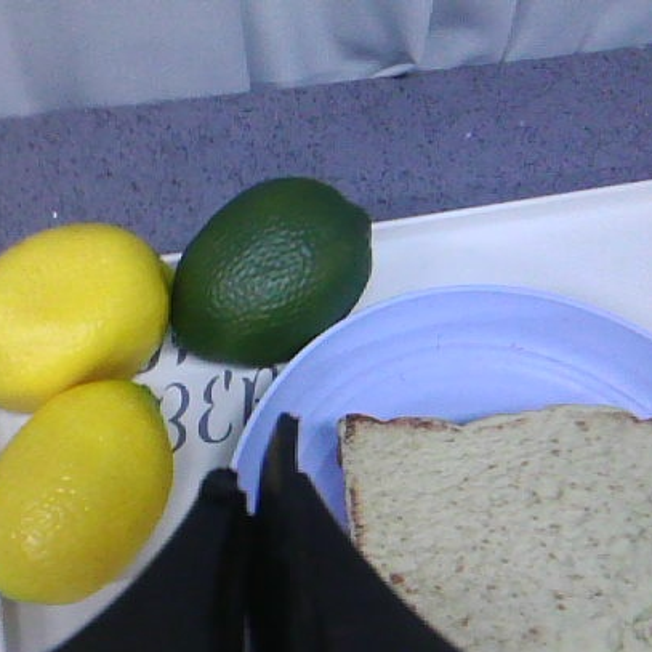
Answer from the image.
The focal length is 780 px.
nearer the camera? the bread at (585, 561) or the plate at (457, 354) The bread
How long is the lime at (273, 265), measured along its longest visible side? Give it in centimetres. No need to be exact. 9 centimeters
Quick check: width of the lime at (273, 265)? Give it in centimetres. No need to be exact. 6 centimeters
